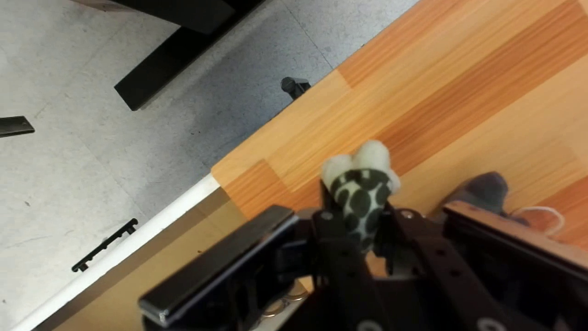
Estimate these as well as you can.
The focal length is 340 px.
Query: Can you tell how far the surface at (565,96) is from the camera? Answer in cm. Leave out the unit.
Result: 18.9
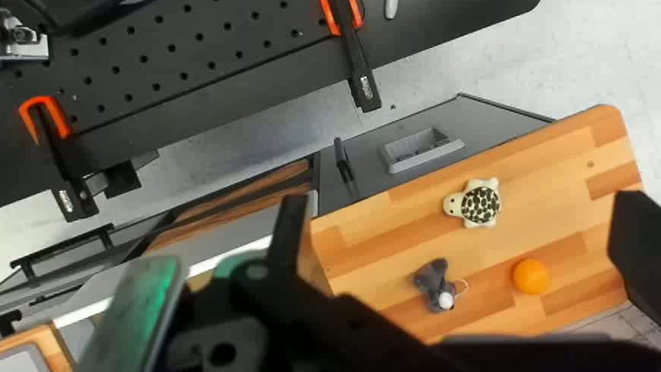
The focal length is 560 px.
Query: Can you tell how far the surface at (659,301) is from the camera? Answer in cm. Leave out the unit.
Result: 13.2
